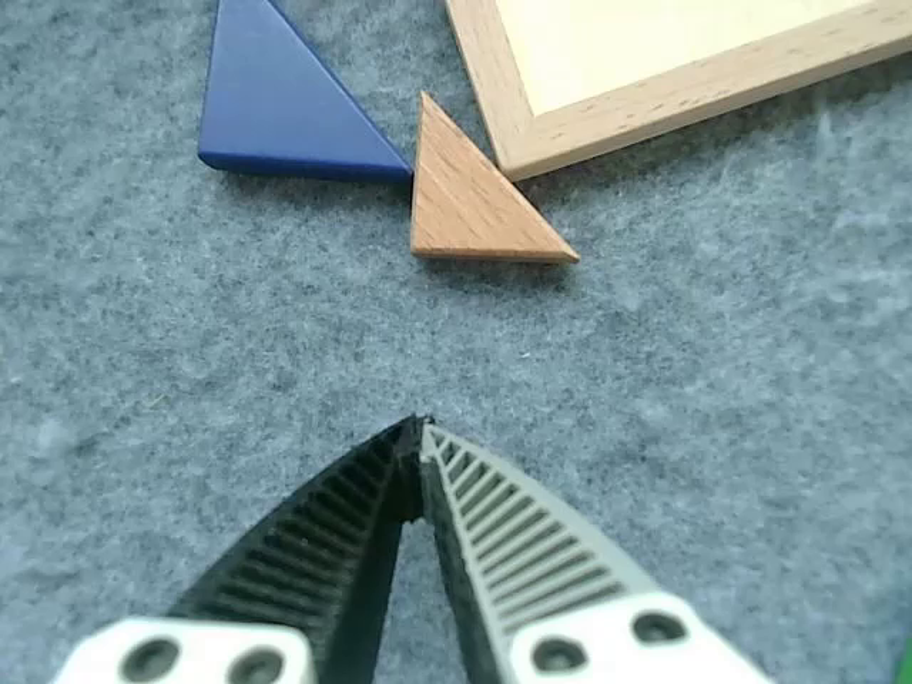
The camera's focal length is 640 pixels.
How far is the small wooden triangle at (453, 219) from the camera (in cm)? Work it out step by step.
Physical size ≈ 2.3 cm
Edges: (418, 253), (502, 174)
Size in pixels = √((502 − 418)² + (253 − 174)²) = 115 px
Depth = focal length × physical size / size in pixels = 640 × 2.3 / 115 = 12.8 cm
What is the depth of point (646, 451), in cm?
12.9
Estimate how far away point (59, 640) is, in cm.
14.3
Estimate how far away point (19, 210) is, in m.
0.153
